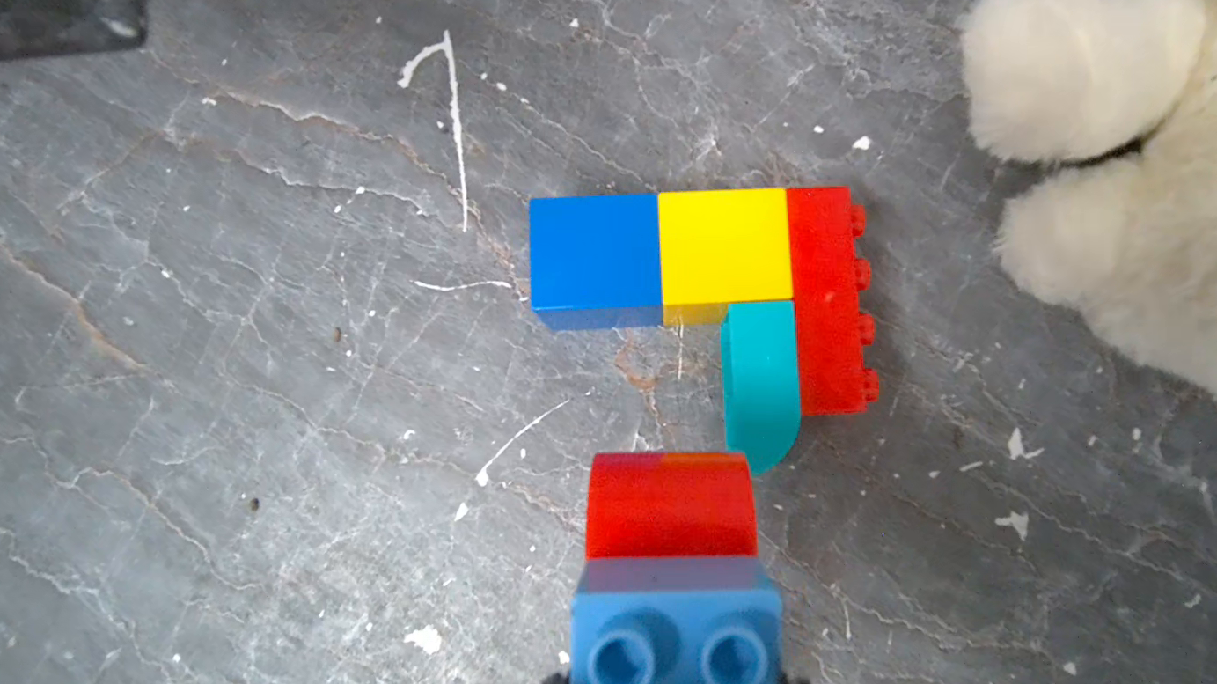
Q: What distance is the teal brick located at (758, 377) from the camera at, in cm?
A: about 16.8 cm
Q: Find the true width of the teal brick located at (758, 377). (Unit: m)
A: about 0.022 m
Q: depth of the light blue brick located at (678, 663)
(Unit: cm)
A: about 8.1 cm
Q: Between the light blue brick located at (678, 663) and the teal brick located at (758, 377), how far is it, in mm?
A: about 96 mm
